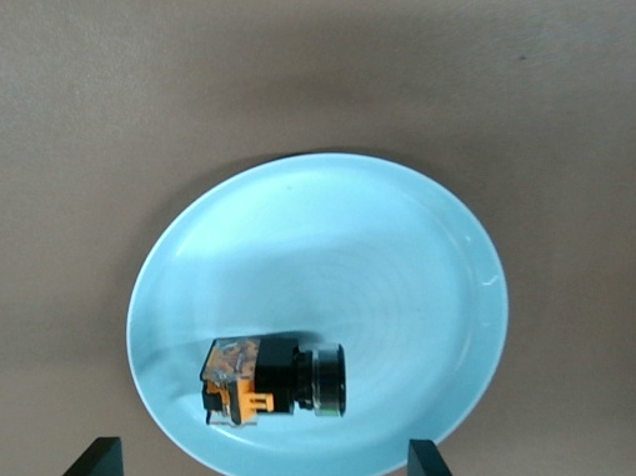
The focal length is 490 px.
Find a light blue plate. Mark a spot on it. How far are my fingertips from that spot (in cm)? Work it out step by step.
Where the fingertips would meet: at (264, 465), depth ≈ 16.4 cm
Light blue plate: at (345, 249), depth ≈ 23.7 cm
Forward = object depth - fingertip depth = 23.7 - 16.4 = 7.3 cm
Right of the fingertips ≈ 3.5 cm
Down from the fingertips ≈ -7.9 cm
Distance = √(forward² + right² + down²) = √(7.3² + 3.5² + (-7.9)²) = 11.3 cm
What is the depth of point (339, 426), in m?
0.28
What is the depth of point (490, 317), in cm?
24.6
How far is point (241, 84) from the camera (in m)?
0.20
